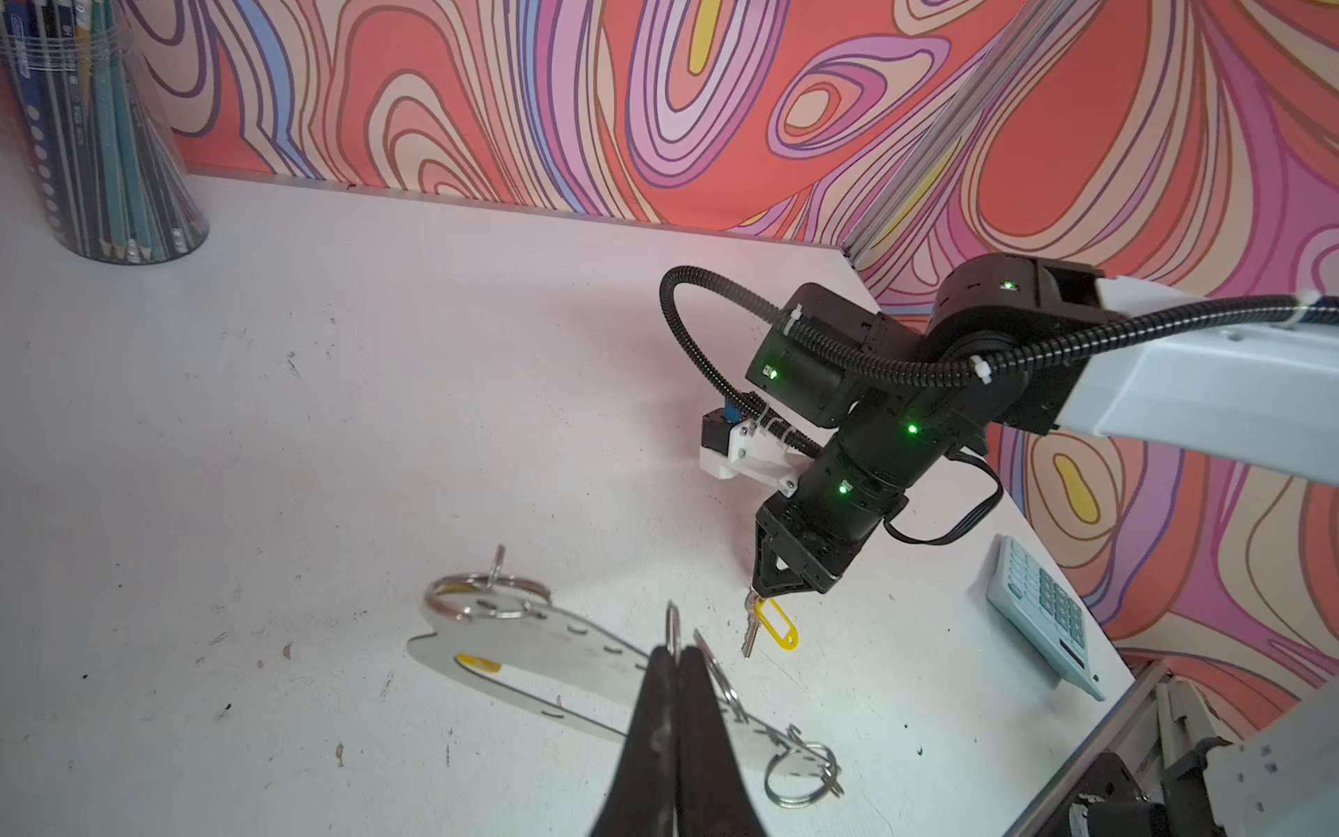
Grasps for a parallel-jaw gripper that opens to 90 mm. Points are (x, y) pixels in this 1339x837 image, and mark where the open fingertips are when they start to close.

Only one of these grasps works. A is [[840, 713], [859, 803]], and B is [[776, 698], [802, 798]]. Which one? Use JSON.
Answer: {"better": "B", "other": "misses"}

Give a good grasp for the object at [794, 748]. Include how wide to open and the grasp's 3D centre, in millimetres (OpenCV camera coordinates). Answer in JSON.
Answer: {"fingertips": [[776, 699], [794, 801]], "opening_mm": 61, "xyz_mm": [85, 240, 358]}

